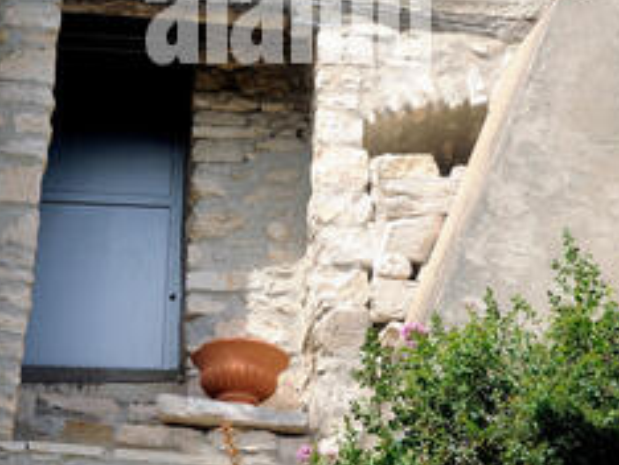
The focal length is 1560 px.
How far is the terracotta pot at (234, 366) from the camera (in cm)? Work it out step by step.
Endpoints: (190, 357), (288, 365)
True span ≈ 39.9 cm
Apparent span = √((288 - 190)² + (365 - 357)²) = 98 px
Distance from the camera = focal length × true span / apparent span = 1560 × 39.9 / 98 = 635.1 cm
